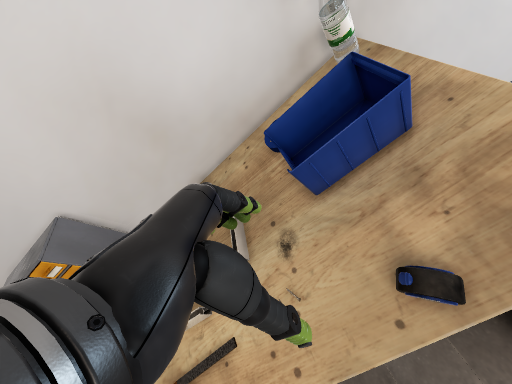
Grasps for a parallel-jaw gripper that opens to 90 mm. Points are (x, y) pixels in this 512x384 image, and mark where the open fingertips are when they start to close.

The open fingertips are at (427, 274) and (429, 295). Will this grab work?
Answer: No

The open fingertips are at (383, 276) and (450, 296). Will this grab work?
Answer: No

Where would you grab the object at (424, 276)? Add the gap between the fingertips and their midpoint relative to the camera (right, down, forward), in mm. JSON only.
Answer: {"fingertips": [[425, 260], [431, 310]], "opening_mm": 61, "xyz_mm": [229, 123, 274]}

